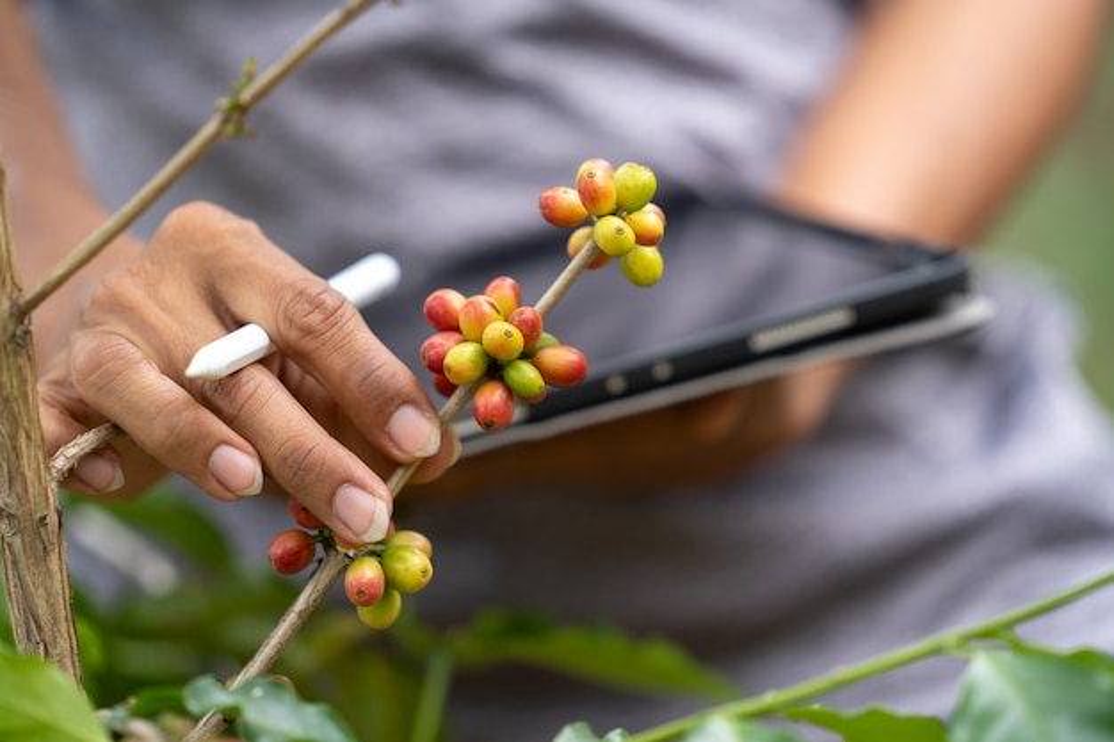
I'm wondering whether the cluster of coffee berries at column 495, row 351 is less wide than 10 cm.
yep
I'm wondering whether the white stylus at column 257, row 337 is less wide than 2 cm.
yep
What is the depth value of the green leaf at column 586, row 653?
89.4 cm
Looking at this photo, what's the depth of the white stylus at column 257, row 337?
60.5 cm
